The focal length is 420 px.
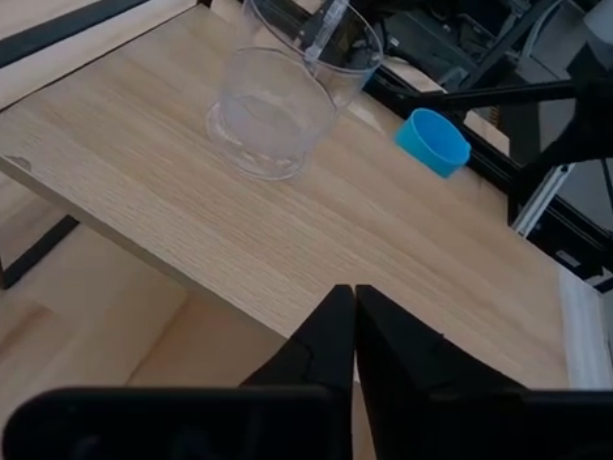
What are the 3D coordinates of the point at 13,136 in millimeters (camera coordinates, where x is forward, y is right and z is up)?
(190, -130, 41)

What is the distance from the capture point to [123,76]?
0.241m

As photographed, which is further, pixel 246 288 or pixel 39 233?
pixel 39 233

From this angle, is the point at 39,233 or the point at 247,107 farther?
the point at 39,233

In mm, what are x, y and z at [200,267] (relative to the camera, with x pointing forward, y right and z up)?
(199, -49, -17)

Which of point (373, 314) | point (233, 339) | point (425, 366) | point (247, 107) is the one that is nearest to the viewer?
point (425, 366)

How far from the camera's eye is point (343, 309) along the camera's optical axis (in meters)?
0.087

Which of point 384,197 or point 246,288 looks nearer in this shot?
point 246,288

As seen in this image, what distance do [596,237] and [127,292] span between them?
0.705 meters

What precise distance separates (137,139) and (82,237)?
14.6 cm

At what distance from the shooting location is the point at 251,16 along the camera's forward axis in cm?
20.4

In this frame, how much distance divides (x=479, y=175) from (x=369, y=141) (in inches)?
16.75

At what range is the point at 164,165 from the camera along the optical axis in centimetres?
22.1

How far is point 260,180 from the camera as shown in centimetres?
24.7

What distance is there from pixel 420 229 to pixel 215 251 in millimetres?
150

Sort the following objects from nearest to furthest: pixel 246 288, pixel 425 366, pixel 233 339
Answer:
pixel 425 366
pixel 246 288
pixel 233 339

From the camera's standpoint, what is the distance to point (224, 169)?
0.239 meters

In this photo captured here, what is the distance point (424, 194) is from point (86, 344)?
26.0 cm

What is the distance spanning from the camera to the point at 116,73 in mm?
239

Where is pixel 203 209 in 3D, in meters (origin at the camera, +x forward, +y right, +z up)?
(0.218, -0.053, 0.010)

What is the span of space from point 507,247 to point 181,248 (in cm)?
25.6

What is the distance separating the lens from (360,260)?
0.249 m

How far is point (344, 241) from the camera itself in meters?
0.252
